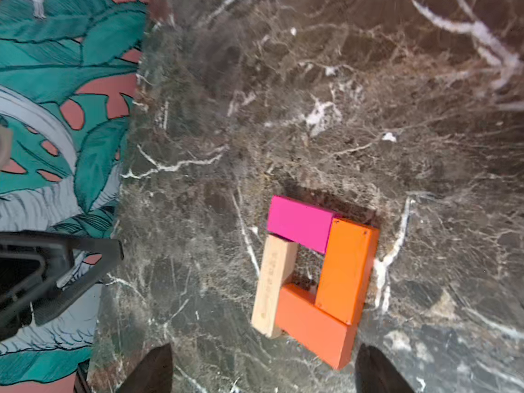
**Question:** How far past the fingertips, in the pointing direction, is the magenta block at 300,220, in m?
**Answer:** 0.139 metres.

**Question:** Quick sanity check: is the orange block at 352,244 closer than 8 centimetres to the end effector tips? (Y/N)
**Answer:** N.

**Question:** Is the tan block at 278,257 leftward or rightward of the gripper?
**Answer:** Right.

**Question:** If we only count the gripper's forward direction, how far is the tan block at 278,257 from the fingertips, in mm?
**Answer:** 137 millimetres.

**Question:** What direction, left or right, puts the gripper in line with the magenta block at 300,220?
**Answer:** Right.

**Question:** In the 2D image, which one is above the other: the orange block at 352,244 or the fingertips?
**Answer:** The orange block at 352,244.

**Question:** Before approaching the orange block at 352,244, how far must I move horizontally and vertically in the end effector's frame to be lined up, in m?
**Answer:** Right: 0.060 metres, down: 0.038 metres.

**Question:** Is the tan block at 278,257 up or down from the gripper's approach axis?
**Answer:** Down.

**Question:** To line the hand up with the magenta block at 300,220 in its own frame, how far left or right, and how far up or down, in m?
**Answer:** Right: 0.029 metres, down: 0.043 metres.

